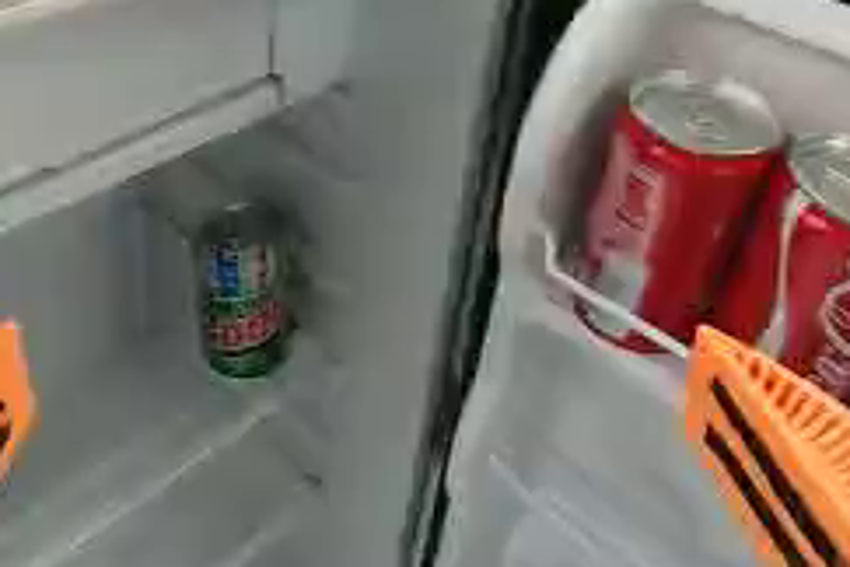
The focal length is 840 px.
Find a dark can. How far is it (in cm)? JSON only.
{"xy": [239, 239], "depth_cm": 54.2}
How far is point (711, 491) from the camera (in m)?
0.355
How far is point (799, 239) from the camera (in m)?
0.270
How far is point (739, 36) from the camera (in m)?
0.307
